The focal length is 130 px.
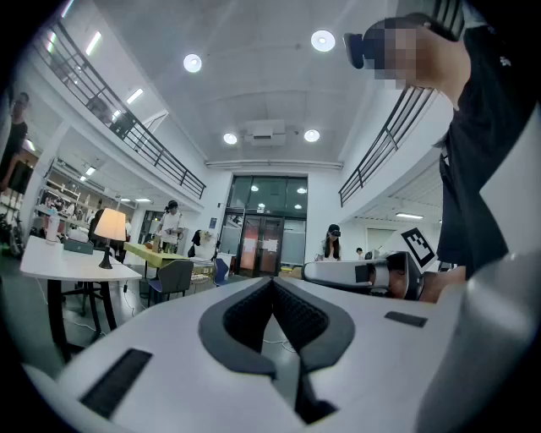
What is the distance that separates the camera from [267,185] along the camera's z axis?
5699mm

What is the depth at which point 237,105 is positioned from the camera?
3.747 meters

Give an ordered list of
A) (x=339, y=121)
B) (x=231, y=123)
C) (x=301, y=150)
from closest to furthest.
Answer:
(x=339, y=121) < (x=231, y=123) < (x=301, y=150)

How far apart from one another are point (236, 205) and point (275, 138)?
322.8cm

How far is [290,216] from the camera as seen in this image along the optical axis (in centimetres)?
509.1

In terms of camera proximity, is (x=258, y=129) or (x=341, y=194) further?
(x=341, y=194)

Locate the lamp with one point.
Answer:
[109, 229]

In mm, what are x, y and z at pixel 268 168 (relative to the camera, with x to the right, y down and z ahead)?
(-78, -2057, 5402)

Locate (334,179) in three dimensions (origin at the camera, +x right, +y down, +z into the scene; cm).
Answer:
(274.4, -154.1, 503.6)

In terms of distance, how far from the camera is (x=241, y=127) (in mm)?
4633

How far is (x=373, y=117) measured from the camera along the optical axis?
2.359m

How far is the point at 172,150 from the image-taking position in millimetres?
3549

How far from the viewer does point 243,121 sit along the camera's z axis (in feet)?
14.349

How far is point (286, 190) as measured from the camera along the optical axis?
5.511m

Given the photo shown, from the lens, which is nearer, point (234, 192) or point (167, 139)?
point (167, 139)

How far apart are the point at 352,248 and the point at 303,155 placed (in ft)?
14.556

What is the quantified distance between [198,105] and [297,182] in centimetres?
521.9

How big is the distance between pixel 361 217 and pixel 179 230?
580.8cm
